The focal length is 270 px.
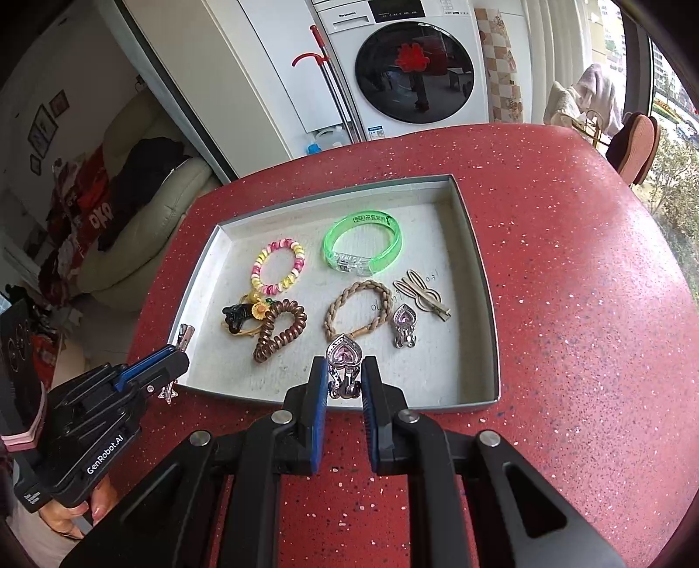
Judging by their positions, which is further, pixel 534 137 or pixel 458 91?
pixel 458 91

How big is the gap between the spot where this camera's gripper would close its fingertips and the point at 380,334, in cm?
7.9

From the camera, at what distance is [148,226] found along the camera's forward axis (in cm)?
76.2

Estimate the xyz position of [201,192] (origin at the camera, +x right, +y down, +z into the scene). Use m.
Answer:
(-0.565, -0.425, 0.910)

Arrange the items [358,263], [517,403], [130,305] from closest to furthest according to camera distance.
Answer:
[517,403]
[358,263]
[130,305]

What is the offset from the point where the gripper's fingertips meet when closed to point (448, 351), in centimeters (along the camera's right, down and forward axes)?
(7.4, 0.1, 4.9)

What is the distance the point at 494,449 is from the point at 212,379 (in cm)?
24.6

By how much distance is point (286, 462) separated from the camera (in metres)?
0.065

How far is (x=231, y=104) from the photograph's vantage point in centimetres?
69.1

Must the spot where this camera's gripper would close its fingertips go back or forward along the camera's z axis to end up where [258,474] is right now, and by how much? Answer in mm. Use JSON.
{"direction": "back", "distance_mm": 74}

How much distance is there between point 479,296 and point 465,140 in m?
0.271

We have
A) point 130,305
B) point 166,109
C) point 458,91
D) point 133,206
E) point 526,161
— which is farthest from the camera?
point 130,305

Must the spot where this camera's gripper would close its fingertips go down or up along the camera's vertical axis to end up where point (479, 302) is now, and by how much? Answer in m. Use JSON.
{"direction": "up", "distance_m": 0.034}

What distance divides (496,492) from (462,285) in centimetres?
17.4

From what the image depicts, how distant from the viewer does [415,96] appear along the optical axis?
2.799ft

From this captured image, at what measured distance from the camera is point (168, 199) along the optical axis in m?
0.756

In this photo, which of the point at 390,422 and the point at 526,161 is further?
the point at 526,161

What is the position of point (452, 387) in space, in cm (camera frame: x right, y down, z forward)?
(7.5, 6.0, 16.5)

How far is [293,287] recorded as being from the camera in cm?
25.4

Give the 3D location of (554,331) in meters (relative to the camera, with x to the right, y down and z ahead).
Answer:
(0.162, 0.025, 0.157)

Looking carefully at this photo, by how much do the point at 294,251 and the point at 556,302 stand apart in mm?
252

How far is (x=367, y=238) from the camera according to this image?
0.843ft

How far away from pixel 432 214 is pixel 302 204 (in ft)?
0.455

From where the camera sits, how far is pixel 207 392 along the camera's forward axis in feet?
0.616

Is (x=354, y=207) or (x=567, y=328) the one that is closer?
(x=567, y=328)

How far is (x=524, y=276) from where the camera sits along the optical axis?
188mm

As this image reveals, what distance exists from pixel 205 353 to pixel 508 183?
0.382 metres
